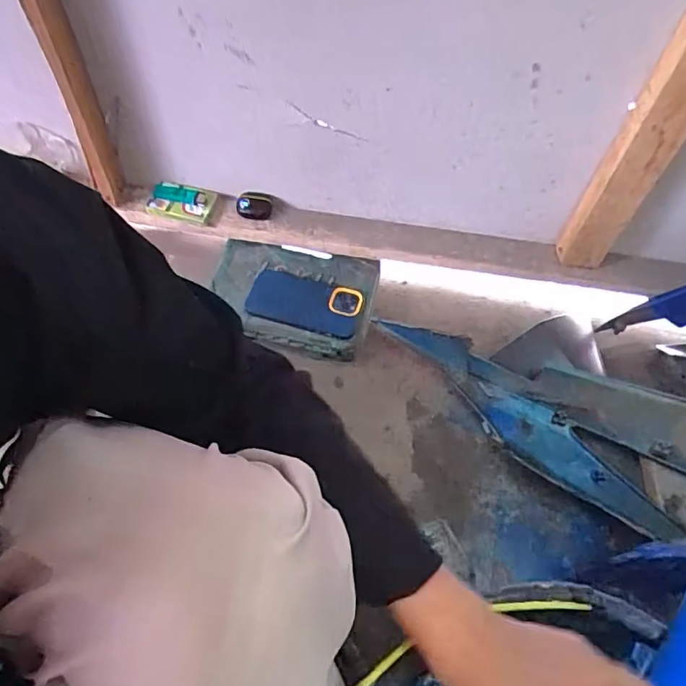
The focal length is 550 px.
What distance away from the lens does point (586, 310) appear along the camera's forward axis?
35.49 inches

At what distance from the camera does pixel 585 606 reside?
428mm

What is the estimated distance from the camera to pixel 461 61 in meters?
0.58

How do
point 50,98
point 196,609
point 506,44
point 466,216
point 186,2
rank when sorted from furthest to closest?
point 466,216, point 50,98, point 186,2, point 506,44, point 196,609

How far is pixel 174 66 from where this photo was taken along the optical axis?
0.72 meters

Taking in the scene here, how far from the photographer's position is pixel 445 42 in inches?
21.39

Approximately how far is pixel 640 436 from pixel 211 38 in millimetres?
750

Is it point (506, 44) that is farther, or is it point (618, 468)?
point (618, 468)

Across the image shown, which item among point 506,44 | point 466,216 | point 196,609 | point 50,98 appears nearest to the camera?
point 196,609

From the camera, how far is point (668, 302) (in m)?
0.75

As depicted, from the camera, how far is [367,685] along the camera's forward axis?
0.40 metres

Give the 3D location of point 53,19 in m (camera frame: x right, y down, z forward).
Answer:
(-0.340, -0.380, 0.641)

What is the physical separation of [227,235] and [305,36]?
353 millimetres

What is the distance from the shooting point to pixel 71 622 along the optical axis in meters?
0.20

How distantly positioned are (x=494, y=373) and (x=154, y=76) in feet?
2.06

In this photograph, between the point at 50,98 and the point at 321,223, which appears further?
the point at 321,223

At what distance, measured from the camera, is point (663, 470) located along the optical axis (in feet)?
2.41

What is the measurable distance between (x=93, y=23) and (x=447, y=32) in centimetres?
47.0

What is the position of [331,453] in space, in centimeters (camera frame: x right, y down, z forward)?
(-0.9, 8.0, 39.5)

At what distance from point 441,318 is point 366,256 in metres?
0.16

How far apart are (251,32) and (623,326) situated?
0.67 m

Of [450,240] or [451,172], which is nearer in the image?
[451,172]

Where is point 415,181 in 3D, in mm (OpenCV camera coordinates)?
(104, -232, 783)
